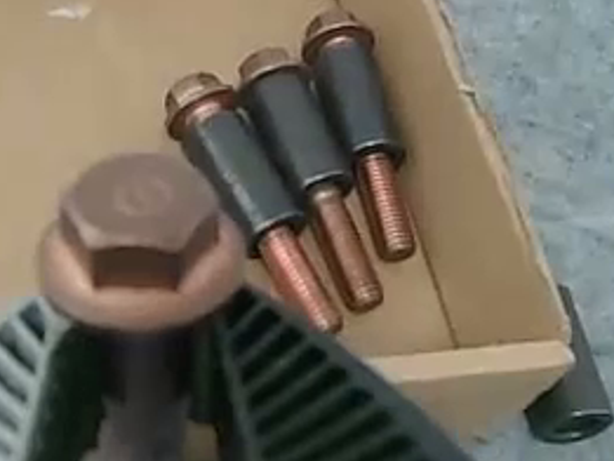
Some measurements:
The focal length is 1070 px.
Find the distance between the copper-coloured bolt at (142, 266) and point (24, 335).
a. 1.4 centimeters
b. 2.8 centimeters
a
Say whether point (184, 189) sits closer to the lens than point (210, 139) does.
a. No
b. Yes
b
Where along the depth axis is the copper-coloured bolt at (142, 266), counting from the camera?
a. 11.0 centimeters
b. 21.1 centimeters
a
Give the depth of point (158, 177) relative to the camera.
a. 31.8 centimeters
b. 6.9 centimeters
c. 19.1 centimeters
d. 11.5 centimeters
d
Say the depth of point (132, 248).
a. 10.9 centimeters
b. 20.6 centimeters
a
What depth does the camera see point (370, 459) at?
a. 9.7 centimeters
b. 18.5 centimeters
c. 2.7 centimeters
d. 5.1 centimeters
a
